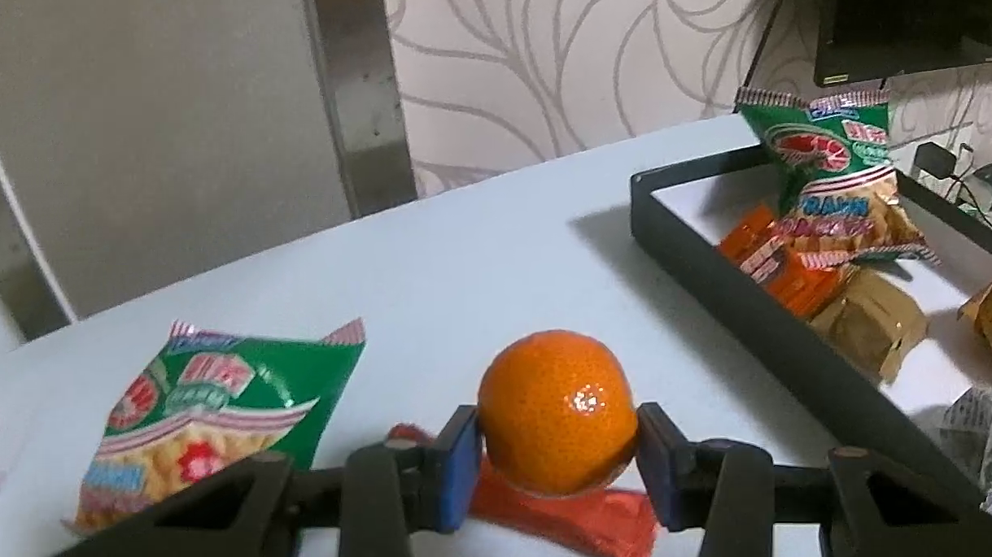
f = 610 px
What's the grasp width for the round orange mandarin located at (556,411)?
Approximately 1.3 inches.
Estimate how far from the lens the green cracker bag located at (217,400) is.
Approximately 7.4 inches.
